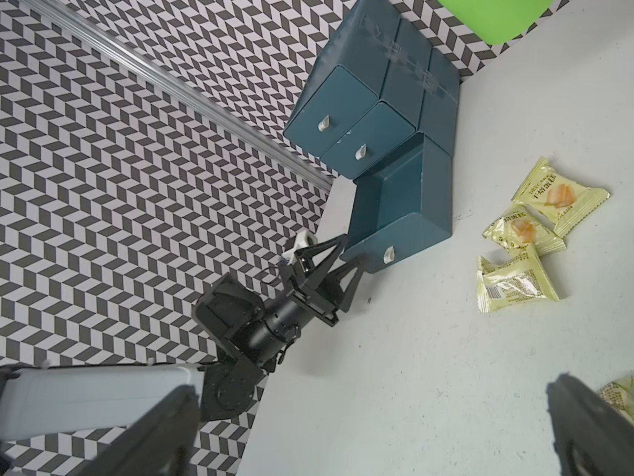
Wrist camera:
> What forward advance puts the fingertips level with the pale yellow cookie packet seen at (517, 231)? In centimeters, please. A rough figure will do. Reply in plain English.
24 centimetres from the fingertips.
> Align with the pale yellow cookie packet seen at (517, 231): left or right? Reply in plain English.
The answer is right.
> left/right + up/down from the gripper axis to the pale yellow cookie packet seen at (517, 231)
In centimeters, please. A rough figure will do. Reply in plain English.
You'd move 16 centimetres to the right and 10 centimetres down.
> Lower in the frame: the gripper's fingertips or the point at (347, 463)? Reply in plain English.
In the frame, the point at (347, 463) appears lower than the gripper's fingertips.
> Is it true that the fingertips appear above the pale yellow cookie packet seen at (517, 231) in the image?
No.
